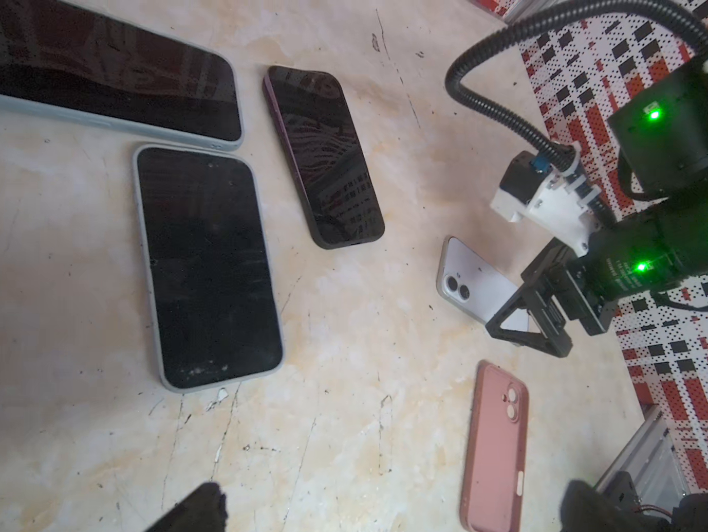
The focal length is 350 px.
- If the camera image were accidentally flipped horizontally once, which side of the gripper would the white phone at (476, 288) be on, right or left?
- left
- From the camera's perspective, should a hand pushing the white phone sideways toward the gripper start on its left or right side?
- right
